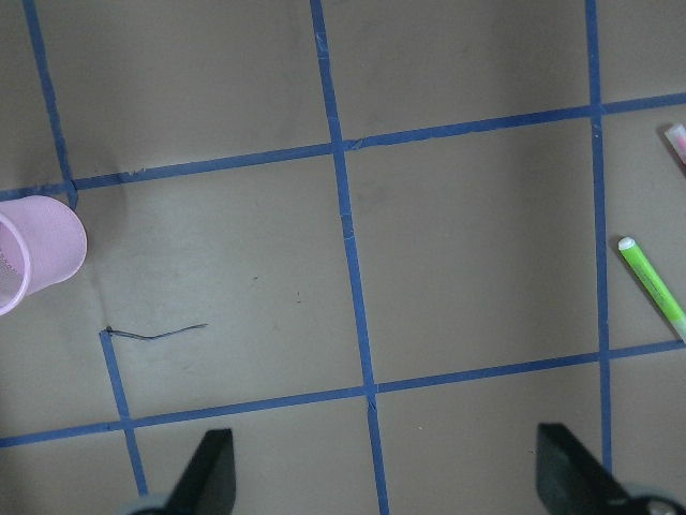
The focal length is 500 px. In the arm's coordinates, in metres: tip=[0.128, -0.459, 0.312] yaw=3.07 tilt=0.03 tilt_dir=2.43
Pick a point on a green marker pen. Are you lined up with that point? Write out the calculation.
Green marker pen: pixel (629, 249)
Where the gripper would land: (350, 275)
Offset right in the picture: about 0.261 m
Offset up in the picture: about 0.020 m
Picture right, in the arm's axes = (cos(yaw), sin(yaw)) = (cos(3.07), sin(3.07)) = (-0.997, 0.072)
Picture up, in the arm's axes = (-sin(yaw), cos(yaw)) = (-0.072, -0.997)
Move = offset right * picture right + offset up * picture up = 0.261 * (-0.997, 0.072) + 0.020 * (-0.072, -0.997) = (-0.262, -0.001) m
New position = tip + move = (0.128, -0.459) + (-0.262, -0.001) = (-0.134, -0.460) m
Length of the move = sqrt((-0.262)^2 + (-0.001)^2) = 0.262 m
Lined up (within 0.02 m)? 0.262 >= 0.02, so no
